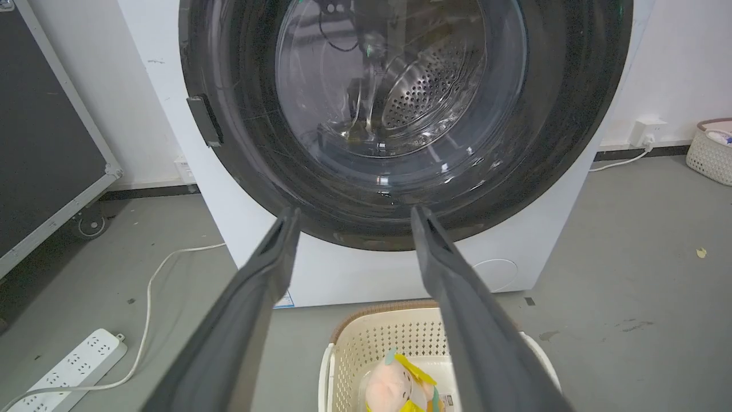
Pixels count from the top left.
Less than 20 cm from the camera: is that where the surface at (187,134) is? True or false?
False
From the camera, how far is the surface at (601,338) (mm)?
527
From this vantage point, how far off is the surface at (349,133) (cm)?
41.0
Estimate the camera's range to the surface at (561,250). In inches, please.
28.0
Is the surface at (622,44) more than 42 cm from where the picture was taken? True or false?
False
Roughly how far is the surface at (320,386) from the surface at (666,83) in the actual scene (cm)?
131.4
